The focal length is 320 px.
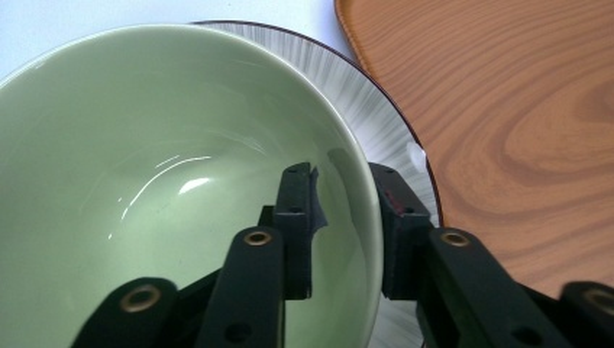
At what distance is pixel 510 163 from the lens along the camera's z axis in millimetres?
145

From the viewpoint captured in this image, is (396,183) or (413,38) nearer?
(396,183)

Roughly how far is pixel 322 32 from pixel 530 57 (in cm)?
10.6

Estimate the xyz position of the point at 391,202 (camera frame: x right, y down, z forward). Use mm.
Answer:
(21, 7, 78)

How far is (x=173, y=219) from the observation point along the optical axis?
0.466ft

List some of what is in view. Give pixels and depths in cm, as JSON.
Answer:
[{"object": "green bowl", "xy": [165, 189], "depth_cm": 14.4}, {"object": "ribbed plate", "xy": [394, 138], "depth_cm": 12.9}]

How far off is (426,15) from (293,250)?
0.152m

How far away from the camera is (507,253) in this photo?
0.447ft

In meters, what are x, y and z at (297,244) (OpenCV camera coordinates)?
(-0.002, 0.017, 0.075)

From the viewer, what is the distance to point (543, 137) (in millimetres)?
147

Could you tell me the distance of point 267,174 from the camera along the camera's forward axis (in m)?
0.145

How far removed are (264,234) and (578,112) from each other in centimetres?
16.5

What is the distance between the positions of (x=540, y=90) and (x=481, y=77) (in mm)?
29

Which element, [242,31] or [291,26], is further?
[291,26]

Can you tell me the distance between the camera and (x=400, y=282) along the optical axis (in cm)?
7.6

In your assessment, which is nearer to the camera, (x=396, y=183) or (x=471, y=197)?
(x=396, y=183)

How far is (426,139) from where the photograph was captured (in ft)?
0.493

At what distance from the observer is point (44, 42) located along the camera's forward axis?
0.174 m
